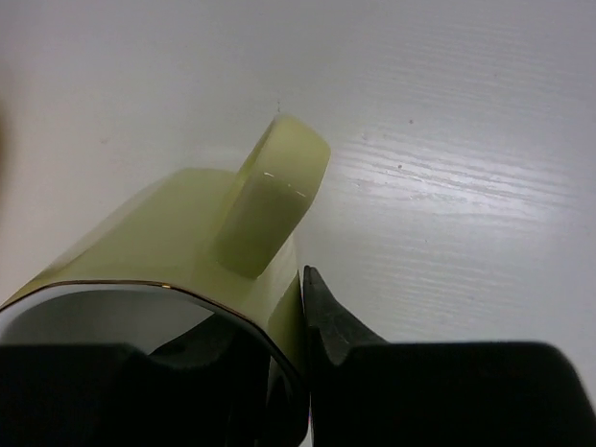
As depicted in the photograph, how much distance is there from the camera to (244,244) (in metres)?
0.102

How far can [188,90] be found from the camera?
21.4 cm

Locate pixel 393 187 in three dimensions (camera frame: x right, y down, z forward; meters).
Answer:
(0.051, -0.019, 0.202)

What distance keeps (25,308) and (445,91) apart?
203 mm

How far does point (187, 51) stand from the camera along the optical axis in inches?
8.41

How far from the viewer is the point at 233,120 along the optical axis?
0.692 ft

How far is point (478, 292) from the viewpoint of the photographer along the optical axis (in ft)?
0.647

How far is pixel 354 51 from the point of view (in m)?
0.203

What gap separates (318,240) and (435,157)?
7.6 centimetres

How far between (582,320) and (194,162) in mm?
223

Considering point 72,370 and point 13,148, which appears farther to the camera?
point 13,148

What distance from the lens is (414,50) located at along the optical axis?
20.0cm

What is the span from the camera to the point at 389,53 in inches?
7.93

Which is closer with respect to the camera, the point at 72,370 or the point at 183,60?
the point at 72,370

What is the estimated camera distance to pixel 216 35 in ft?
0.695

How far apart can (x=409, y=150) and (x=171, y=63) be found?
0.463 feet

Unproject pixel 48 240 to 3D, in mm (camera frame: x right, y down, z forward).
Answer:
(-148, 10, 224)

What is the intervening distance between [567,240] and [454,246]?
57 mm

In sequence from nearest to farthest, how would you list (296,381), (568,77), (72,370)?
(72,370)
(296,381)
(568,77)

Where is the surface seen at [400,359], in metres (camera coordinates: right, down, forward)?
(0.009, 0.012, 0.032)

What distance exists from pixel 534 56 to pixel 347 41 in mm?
96

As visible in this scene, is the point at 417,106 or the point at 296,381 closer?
the point at 296,381

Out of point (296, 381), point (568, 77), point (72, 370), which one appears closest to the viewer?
point (72, 370)
